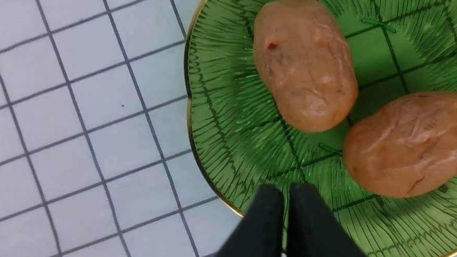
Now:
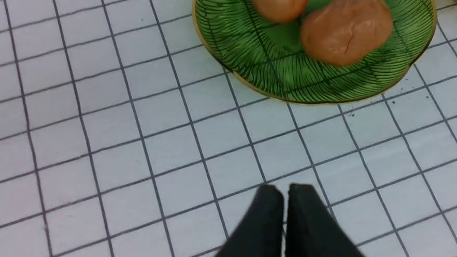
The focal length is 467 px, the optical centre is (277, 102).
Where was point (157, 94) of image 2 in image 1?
[152, 219]
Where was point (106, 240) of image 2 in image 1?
out of view
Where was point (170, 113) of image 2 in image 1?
[171, 247]
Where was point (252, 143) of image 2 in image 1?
out of view
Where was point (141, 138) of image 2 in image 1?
out of view
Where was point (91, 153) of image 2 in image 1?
out of view
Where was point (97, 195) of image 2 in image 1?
out of view
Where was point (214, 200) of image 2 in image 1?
out of view
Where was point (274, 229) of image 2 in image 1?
on the gripper
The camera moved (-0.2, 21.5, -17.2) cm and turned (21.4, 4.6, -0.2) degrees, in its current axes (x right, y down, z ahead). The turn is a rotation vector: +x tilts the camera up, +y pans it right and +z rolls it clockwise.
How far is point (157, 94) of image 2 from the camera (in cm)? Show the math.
In image 1: (152, 219)
Lens distortion: small
With the camera's turn undone = (152, 219) rotated by (-21.4, -4.6, 0.2) degrees = (81, 441)
Parallax in y = 441 - 94 = 347 px
Pixels from centre = 441 - 102 = 339 px
Depth = (focal length * move down - pixels from centre * move ahead) / parallax = (467 * 21.5 - 339 * (-17.2)) / 347 = (10040.5 - (-5830.8)) / 347 = 15871.3 / 347 = 45.7 cm
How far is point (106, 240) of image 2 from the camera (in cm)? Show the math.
In image 1: out of view, so can't triangulate
Estimated depth ~ 40.3 cm
